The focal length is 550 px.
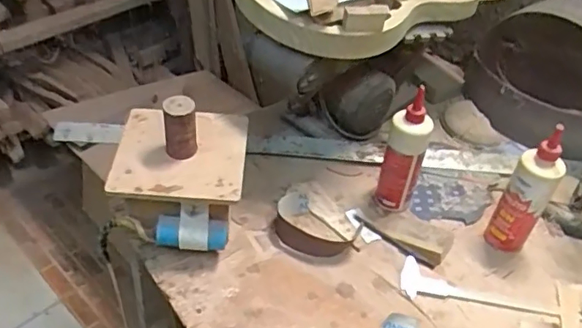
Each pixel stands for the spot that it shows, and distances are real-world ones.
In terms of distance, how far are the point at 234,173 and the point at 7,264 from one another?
3.816 ft

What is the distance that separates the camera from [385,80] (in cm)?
106.4

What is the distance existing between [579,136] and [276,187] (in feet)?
1.937

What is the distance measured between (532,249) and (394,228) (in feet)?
0.778

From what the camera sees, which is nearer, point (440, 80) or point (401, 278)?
point (401, 278)

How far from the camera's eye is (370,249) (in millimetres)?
929

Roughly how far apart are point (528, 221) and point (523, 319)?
159mm

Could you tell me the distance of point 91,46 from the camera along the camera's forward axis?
182.2 centimetres

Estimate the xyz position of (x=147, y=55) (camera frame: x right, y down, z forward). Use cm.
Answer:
(-55.3, -41.9, 212.7)

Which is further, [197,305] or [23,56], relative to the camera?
[23,56]

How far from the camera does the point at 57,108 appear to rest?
1685 millimetres

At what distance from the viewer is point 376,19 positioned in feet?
2.750

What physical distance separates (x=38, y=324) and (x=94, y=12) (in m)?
0.967

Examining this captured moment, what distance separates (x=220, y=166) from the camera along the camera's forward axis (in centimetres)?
85.1

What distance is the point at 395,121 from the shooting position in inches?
35.57

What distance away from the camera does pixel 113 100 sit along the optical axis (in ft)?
5.982

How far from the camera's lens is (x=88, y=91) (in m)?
1.842

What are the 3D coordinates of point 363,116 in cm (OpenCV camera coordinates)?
(14.3, -9.3, 110.2)

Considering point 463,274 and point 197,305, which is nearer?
point 197,305

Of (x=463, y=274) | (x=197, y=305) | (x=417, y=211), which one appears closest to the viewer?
(x=197, y=305)

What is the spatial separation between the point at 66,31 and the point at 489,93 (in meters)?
1.268

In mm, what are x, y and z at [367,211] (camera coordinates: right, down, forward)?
(139, 86, 1013)

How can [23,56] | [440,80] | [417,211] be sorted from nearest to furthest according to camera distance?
[417,211]
[440,80]
[23,56]
